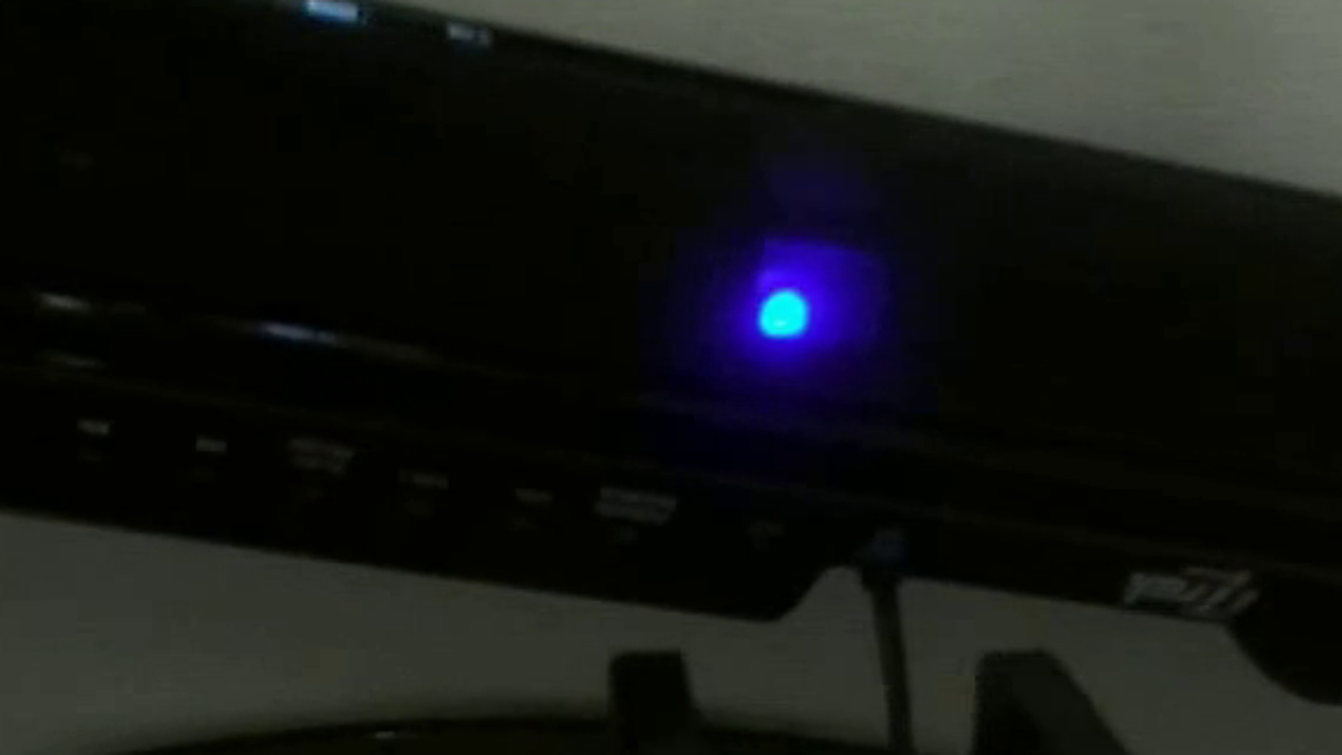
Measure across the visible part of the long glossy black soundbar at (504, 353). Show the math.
True size ≈ 7.1 cm
Endpoints: (463, 572), (563, 44)
Size in pixels = √((563 - 463)² + (572 - 44)²) = 537 px
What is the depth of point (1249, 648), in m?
0.236
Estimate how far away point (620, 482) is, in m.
0.208
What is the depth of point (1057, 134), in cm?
28.1
